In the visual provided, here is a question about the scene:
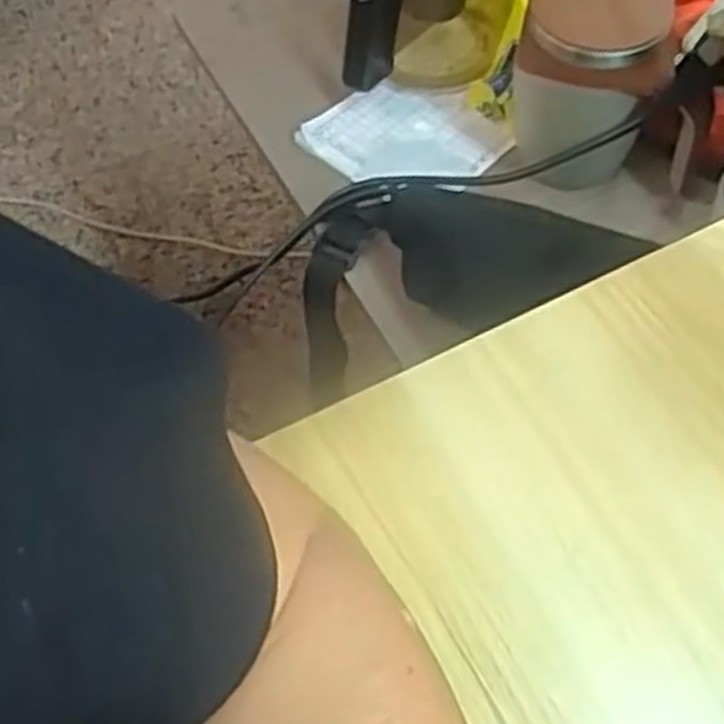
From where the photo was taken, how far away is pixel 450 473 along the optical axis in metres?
0.391

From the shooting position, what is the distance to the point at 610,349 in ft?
1.362

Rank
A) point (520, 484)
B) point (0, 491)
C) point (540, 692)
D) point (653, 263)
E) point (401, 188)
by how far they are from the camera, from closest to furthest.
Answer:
1. point (0, 491)
2. point (540, 692)
3. point (520, 484)
4. point (653, 263)
5. point (401, 188)

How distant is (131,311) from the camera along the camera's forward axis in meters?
0.238

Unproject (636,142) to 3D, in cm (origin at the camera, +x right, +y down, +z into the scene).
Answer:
(19.0, -15.2, 67.1)

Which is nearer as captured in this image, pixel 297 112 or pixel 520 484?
pixel 520 484

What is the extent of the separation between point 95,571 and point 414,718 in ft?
0.298

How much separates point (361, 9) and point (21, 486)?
563mm

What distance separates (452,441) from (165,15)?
4.429 feet

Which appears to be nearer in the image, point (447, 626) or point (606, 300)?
point (447, 626)

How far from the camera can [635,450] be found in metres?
0.394

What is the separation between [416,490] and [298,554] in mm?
131

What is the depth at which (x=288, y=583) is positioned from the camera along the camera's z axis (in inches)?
9.92

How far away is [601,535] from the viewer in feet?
1.239

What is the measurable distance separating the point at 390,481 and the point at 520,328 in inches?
3.56

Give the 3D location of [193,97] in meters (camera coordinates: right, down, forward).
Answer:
(-0.264, -0.413, 1.487)

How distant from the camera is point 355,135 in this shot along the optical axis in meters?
0.715

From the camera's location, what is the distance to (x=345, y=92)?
727 millimetres

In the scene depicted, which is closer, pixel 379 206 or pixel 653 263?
pixel 653 263

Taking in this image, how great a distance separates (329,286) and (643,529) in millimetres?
335

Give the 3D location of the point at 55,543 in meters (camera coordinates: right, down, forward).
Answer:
(-0.056, 0.033, 0.176)

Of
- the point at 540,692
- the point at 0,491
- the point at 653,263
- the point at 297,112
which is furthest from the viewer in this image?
the point at 297,112

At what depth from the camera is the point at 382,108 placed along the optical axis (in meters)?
0.728
